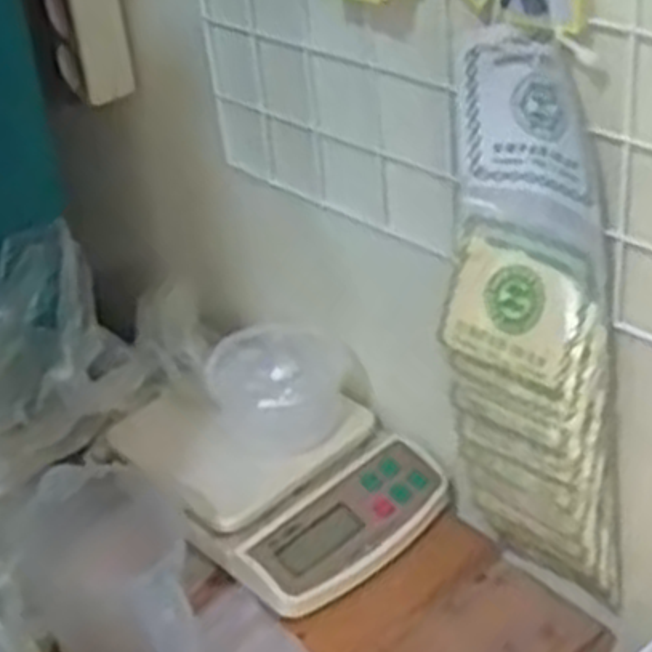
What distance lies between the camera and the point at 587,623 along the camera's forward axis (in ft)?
2.49

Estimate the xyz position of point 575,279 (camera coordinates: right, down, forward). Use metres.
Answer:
(0.132, -0.025, 0.644)

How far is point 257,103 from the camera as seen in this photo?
780 mm

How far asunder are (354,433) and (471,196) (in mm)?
239

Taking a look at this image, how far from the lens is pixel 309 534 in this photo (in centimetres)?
80.6

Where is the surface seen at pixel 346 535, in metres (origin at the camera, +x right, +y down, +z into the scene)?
(0.014, 0.140, 0.813)

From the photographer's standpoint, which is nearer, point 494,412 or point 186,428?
point 494,412

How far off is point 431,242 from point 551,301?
15.3cm

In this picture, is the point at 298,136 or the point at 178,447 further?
the point at 178,447

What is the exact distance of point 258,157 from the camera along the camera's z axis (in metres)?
0.82

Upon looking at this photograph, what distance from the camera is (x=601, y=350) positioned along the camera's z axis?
0.66 meters

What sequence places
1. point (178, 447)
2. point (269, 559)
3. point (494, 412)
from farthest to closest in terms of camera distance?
1. point (178, 447)
2. point (269, 559)
3. point (494, 412)

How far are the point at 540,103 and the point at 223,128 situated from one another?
0.875 feet

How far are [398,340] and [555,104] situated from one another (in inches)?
13.44

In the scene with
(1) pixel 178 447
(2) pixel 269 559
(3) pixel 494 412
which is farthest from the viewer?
(1) pixel 178 447

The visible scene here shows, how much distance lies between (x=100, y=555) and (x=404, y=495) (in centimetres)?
20.7

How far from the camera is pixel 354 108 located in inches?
28.79

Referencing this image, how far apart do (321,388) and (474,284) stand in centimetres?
18.9

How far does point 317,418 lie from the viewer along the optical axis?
833 mm

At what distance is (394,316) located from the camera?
916 mm

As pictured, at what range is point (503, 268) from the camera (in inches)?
26.77

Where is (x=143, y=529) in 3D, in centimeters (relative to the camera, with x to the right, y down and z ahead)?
(-12.4, 13.8, 82.0)
